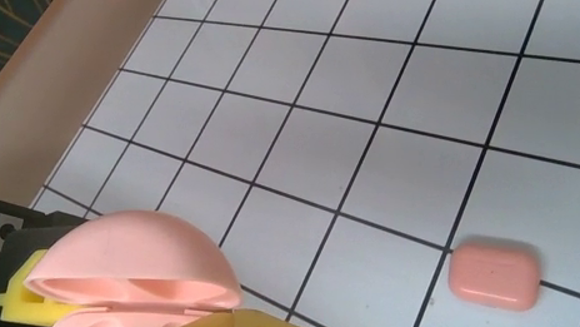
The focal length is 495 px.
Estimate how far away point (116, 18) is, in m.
0.785
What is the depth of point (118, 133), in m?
0.663
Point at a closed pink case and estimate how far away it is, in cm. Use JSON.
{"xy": [495, 273], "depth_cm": 36.0}
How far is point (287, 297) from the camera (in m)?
0.445
